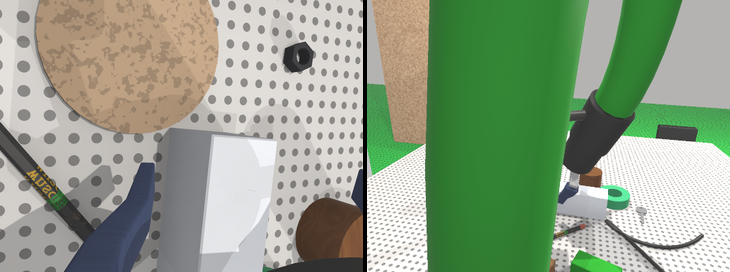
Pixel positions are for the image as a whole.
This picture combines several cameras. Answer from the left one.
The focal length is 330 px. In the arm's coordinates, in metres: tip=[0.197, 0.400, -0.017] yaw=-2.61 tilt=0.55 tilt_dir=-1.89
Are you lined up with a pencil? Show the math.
Pencil: at (43, 184)
Spot straight below the gripper: (237, 175)
Error right in the image ~ -0.076 m
Error up in the image ~ -0.007 m
Image right, in the arm's axes = (cos(yaw), sin(yaw)) = (cos(-2.61), sin(-2.61)) = (-0.862, -0.507)
Image up, in the arm's axes = (-sin(yaw), cos(yaw)) = (0.507, -0.862)
Move = error right * image right + error up * image up = -0.076 * (-0.862, -0.507) + (-0.007) * (0.507, -0.862) = (0.062, 0.045) m
Goal = tip + move = (0.197, 0.400) + (0.062, 0.045) = (0.259, 0.445) m
Length of the move = sqrt(0.062**2 + 0.045**2) = 0.077 m
Lined up (within 0.02 m)? 0.077 >= 0.02, so no
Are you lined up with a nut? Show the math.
Nut: at (303, 54)
Spot straight below the gripper: (237, 175)
Error right in the image ~ 0.076 m
Error up in the image ~ 0.064 m
Image right, in the arm's axes = (cos(yaw), sin(yaw)) = (cos(-2.61), sin(-2.61)) = (-0.862, -0.507)
Image up, in the arm's axes = (-sin(yaw), cos(yaw)) = (0.507, -0.862)
Move = error right * image right + error up * image up = 0.076 * (-0.862, -0.507) + 0.064 * (0.507, -0.862) = (-0.033, -0.094) m
Goal = tip + move = (0.197, 0.400) + (-0.033, -0.094) = (0.164, 0.306) m
Length of the move = sqrt((-0.033)**2 + (-0.094)**2) = 0.100 m
Lined up (within 0.02 m)? 0.100 >= 0.02, so no
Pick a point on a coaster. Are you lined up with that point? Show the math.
Coaster: at (129, 59)
Spot straight below the gripper: (237, 175)
Error right in the image ~ -0.037 m
Error up in the image ~ 0.052 m
Image right, in the arm's axes = (cos(yaw), sin(yaw)) = (cos(-2.61), sin(-2.61)) = (-0.862, -0.507)
Image up, in the arm's axes = (-sin(yaw), cos(yaw)) = (0.507, -0.862)
Move = error right * image right + error up * image up = -0.037 * (-0.862, -0.507) + 0.052 * (0.507, -0.862) = (0.058, -0.026) m
Goal = tip + move = (0.197, 0.400) + (0.058, -0.026) = (0.255, 0.374) m
Length of the move = sqrt(0.058**2 + (-0.026)**2) = 0.064 m
Lined up (within 0.02 m)? 0.064 >= 0.02, so no
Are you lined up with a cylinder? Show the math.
Cylinder: at (330, 231)
Spot straight below the gripper: (237, 175)
Error right in the image ~ 0.086 m
Error up in the image ~ -0.043 m
Image right, in the arm's axes = (cos(yaw), sin(yaw)) = (cos(-2.61), sin(-2.61)) = (-0.862, -0.507)
Image up, in the arm's axes = (-sin(yaw), cos(yaw)) = (0.507, -0.862)
Move = error right * image right + error up * image up = 0.086 * (-0.862, -0.507) + (-0.043) * (0.507, -0.862) = (-0.096, -0.007) m
Goal = tip + move = (0.197, 0.400) + (-0.096, -0.007) = (0.101, 0.393) m
Length of the move = sqrt((-0.096)**2 + (-0.007)**2) = 0.096 m
Lined up (within 0.02 m)? 0.096 >= 0.02, so no
